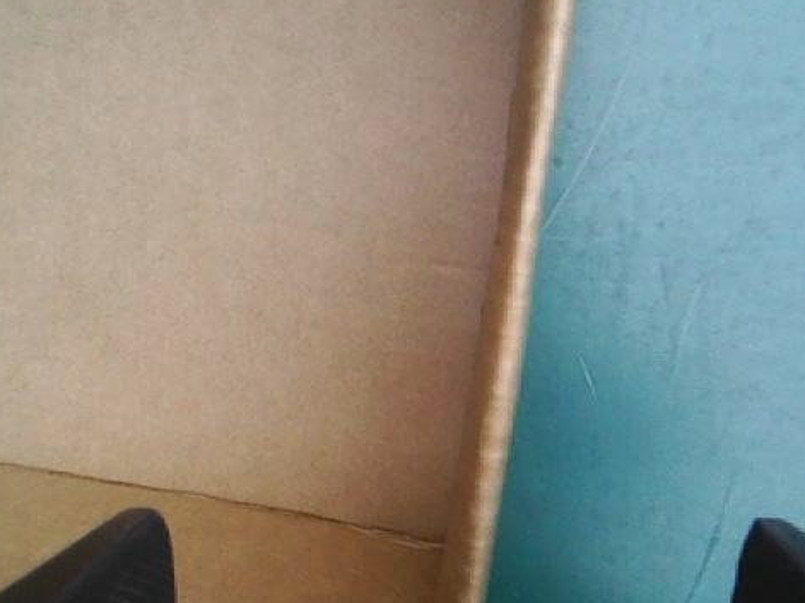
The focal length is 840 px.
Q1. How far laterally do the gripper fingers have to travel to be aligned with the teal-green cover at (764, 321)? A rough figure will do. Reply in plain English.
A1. I'd say 3 inches to the right.

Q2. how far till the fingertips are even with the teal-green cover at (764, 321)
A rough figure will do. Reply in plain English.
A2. 4 inches.

